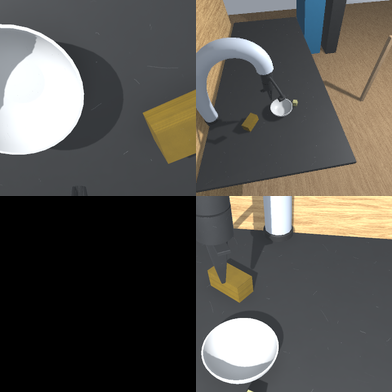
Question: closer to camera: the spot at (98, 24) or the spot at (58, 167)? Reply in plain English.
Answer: It looks like the spot at (98, 24) is nearer.

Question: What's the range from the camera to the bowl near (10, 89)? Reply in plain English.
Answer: Somewhere near 0.262 m.

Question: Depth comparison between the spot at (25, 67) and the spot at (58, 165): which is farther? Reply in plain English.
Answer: The spot at (58, 165) is the farther one.

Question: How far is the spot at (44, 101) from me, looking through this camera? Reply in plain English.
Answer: Around 0.273 m.

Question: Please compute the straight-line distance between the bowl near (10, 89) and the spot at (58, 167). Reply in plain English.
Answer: I get 0.139 m.

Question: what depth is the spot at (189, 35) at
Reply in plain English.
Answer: Looks like 0.267 m.

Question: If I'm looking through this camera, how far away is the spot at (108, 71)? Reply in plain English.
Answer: Looks like 0.273 m.

